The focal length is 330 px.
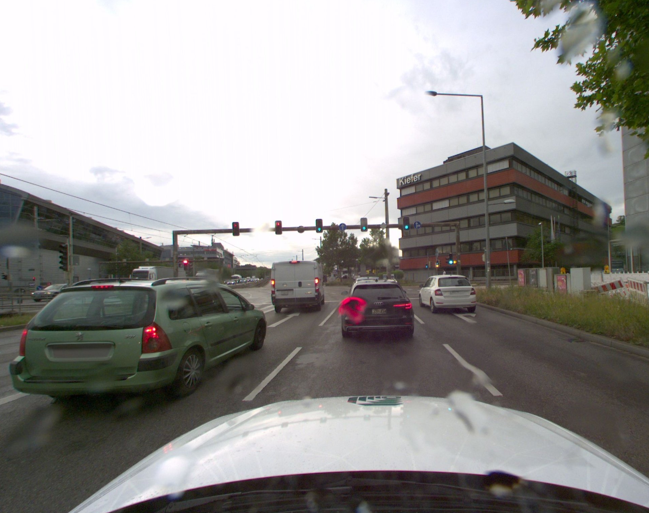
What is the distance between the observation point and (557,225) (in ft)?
139

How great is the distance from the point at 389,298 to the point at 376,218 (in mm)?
18489

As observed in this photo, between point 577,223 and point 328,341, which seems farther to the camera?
point 577,223

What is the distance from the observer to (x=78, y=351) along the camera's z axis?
392cm

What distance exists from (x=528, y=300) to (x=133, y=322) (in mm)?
11599

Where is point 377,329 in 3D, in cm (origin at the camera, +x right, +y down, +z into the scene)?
(122, 162, 715)

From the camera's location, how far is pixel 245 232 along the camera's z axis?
2642 centimetres

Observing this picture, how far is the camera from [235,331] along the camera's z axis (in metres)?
5.85

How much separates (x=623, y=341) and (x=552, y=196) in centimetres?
6201

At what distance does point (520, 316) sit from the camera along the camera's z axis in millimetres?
9746

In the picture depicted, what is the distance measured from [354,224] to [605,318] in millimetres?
19376

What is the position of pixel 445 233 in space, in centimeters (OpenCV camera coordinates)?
(2118, -398, 5451)

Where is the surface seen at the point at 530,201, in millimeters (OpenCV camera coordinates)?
(32736, -8634, 48257)

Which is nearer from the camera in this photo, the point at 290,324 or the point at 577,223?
the point at 290,324

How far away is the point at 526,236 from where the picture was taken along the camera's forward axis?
144 ft

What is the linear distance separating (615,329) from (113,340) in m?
8.90

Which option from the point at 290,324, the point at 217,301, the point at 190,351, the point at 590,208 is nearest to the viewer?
the point at 190,351

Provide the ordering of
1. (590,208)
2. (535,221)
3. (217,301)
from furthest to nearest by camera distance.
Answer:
1. (590,208)
2. (535,221)
3. (217,301)

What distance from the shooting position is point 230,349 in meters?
5.86

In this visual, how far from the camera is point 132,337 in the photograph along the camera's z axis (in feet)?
12.8

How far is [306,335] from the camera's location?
8.33 metres

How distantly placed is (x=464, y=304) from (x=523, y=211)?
4430cm
